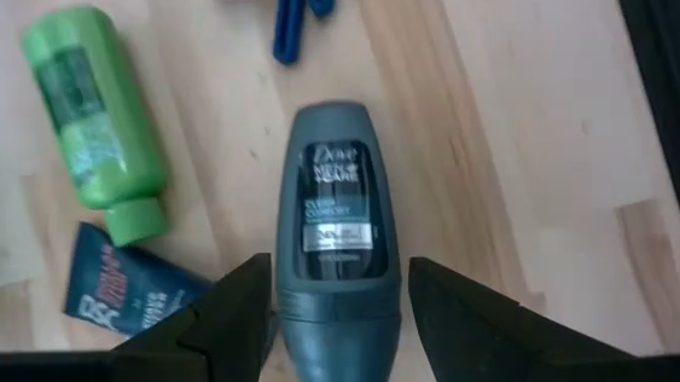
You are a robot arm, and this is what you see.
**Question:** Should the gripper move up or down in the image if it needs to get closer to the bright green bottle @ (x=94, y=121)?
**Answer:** up

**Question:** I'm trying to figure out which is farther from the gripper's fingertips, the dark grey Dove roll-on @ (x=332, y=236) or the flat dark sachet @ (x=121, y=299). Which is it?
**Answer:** flat dark sachet

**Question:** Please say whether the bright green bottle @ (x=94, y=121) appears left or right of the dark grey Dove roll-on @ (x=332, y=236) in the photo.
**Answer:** left

